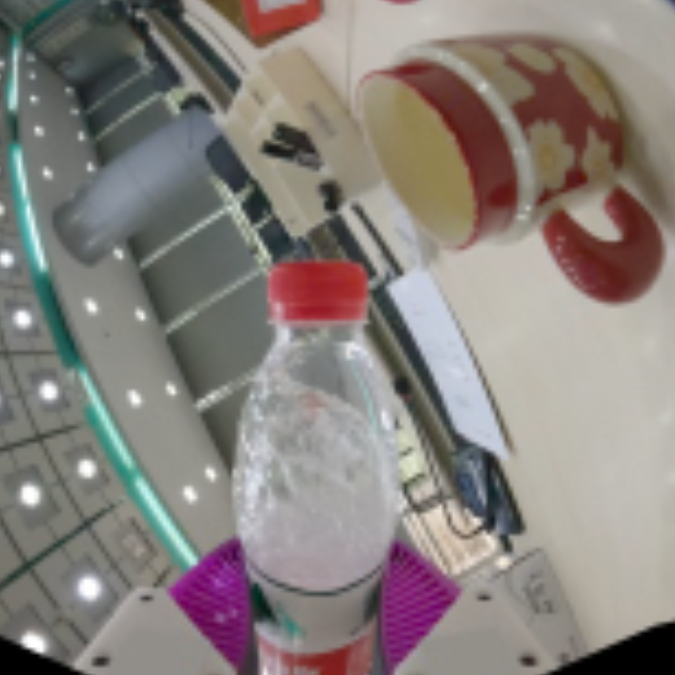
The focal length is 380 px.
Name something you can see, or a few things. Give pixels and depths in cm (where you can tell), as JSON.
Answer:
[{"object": "table", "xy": [593, 422], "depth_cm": 24.6}, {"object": "clear water bottle", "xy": [313, 493]}, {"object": "red-and-white mug", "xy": [493, 142], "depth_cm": 10.1}]

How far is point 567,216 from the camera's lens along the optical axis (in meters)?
0.12

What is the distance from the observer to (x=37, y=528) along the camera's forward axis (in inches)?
62.83

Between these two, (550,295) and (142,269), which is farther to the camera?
(142,269)

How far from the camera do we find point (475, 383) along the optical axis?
1.622ft

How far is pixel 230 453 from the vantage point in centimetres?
517.1

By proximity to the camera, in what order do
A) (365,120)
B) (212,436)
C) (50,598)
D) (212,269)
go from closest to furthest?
(365,120) < (50,598) < (212,436) < (212,269)

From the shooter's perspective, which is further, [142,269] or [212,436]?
[142,269]

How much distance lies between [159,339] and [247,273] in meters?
1.64

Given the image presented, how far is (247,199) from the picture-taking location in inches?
219.04

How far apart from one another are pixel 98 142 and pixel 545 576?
28.445 feet

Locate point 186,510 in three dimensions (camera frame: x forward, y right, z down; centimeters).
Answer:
(344.0, -156.2, 175.4)

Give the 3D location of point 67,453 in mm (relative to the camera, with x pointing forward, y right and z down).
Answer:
(2304, -2073, 826)

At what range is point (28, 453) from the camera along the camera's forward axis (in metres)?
1.88

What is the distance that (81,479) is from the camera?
7.513 ft

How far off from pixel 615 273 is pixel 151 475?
153.43 inches

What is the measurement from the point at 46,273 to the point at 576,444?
4514 mm

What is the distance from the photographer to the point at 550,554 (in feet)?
1.55
